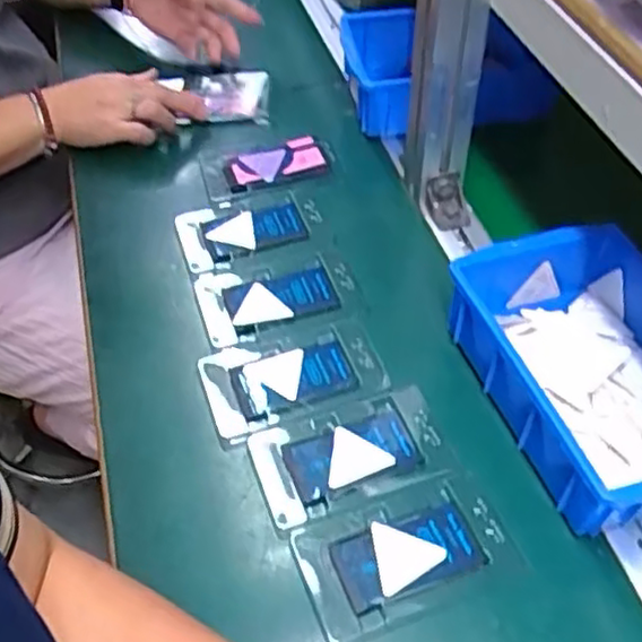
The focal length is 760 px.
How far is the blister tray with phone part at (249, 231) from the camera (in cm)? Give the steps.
Edge pixels: (181, 249), (299, 209)
Actual size ~ 10.9 cm
Apparent size = sqrt((299 - 181)**2 + (249 - 209)**2) = 125 px
Distance = focal length * actual size / apparent size = 760 * 10.9 / 125 = 66.3 cm
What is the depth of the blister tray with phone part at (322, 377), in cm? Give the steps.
Edge pixels: (207, 404), (370, 345)
Actual size ~ 12.7 cm
Apparent size = sqrt((370 - 207)**2 + (404 - 345)**2) = 173 px
Distance = focal length * actual size / apparent size = 760 * 12.7 / 173 = 55.8 cm
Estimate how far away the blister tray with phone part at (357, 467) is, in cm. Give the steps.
Edge pixels: (259, 484), (430, 420)
Actual size ~ 12.3 cm
Apparent size = sqrt((430 - 259)**2 + (484 - 420)**2) = 183 px
Distance = focal length * actual size / apparent size = 760 * 12.3 / 183 = 51.1 cm
